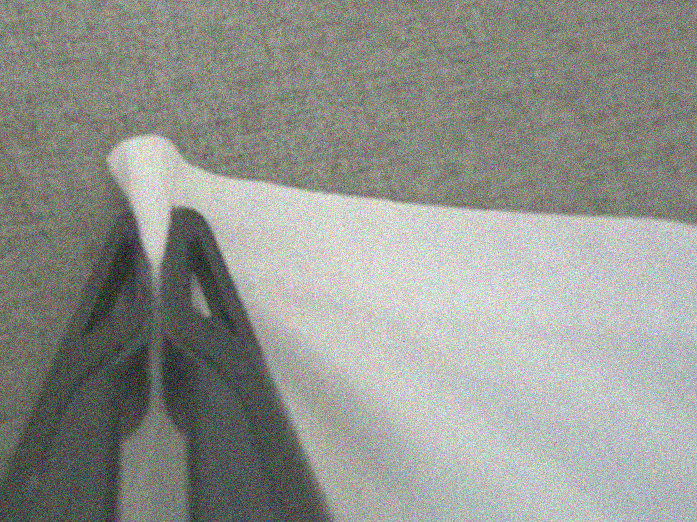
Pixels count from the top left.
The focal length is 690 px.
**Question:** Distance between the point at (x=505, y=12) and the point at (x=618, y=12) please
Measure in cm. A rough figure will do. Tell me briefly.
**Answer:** ~2 centimeters

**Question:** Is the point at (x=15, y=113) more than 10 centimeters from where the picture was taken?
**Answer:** No.

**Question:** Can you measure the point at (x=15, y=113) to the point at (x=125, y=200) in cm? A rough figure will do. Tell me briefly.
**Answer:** About 2 centimeters apart.

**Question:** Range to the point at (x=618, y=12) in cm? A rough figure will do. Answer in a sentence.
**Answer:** I'd say 12 centimeters.

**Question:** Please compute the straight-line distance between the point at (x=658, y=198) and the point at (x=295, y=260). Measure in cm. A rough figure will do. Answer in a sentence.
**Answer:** I get 5 centimeters.

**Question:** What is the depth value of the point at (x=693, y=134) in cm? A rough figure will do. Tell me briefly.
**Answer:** Close to 12 centimeters.

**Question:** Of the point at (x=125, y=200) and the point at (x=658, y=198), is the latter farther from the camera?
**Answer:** Yes.

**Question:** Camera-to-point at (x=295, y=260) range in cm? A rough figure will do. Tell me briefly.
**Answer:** Looks like 10 centimeters.

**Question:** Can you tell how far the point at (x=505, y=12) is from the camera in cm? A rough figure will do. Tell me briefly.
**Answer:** Maybe 11 centimeters.

